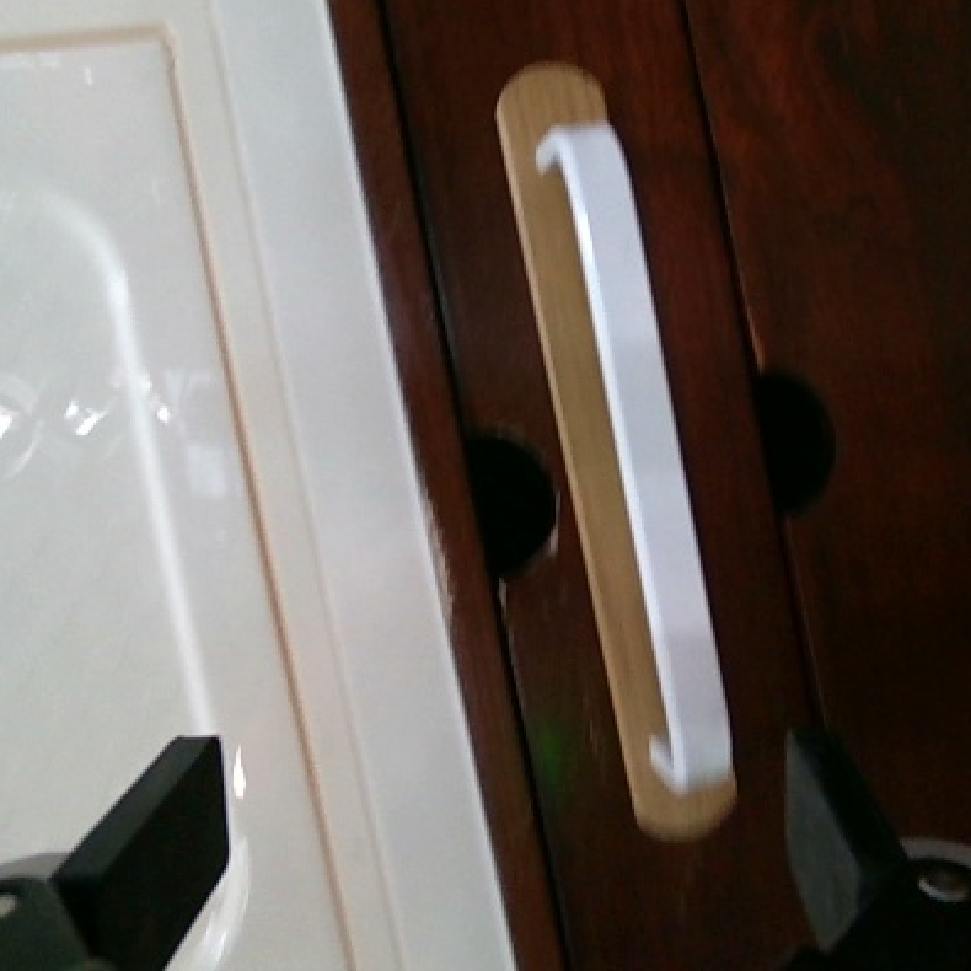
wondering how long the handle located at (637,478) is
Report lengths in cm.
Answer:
20.7
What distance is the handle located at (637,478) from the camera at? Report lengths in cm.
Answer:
21.9
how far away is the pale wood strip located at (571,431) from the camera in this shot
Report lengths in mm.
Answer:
244
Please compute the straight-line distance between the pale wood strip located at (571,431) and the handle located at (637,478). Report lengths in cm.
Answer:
3.1
